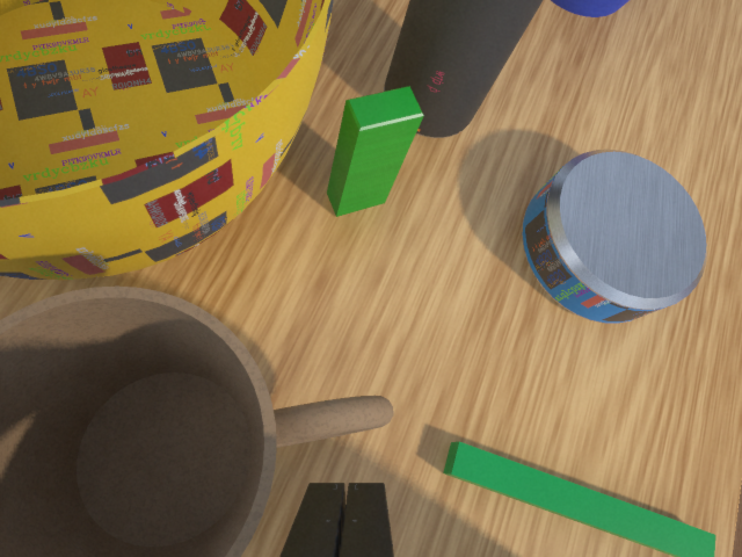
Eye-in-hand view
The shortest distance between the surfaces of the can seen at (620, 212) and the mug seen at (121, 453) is 11.2 centimetres.
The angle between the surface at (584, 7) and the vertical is 12 deg.
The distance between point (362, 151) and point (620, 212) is 13.2 centimetres.
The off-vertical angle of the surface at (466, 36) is 0 deg.
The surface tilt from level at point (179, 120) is 0 deg.
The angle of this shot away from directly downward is 22 deg.
